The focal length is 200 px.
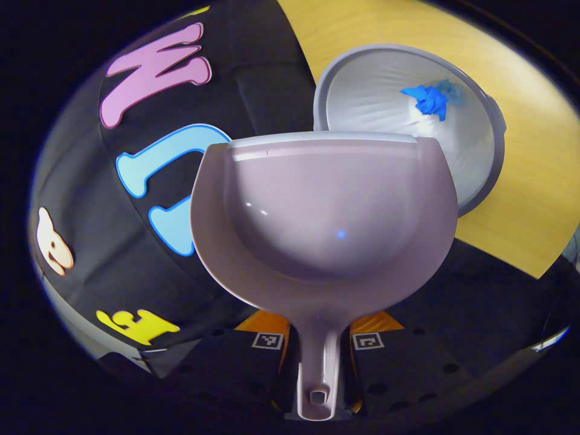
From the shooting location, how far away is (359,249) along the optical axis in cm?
13.3

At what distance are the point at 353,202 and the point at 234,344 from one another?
12.7 centimetres

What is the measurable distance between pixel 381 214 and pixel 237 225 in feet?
0.36

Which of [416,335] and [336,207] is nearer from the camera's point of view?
[416,335]

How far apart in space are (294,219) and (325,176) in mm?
43

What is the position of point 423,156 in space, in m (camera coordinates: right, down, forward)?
(0.105, -0.058, 0.121)

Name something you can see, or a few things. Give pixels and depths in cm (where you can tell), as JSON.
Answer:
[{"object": "grey garbage bin", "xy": [475, 156]}, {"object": "pale pink dustpan", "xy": [324, 211], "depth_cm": 13.9}]

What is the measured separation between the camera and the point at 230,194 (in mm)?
149

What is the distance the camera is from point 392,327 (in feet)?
0.27

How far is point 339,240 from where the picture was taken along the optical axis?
13.7cm

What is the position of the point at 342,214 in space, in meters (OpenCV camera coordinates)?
(0.038, -0.003, 0.137)

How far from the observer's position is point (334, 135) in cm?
12.9

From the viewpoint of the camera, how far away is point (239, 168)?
0.15 metres

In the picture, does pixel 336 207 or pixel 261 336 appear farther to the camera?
pixel 336 207

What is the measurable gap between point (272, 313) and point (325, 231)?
0.247 feet

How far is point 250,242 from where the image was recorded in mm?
145

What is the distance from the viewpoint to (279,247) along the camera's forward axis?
0.14m
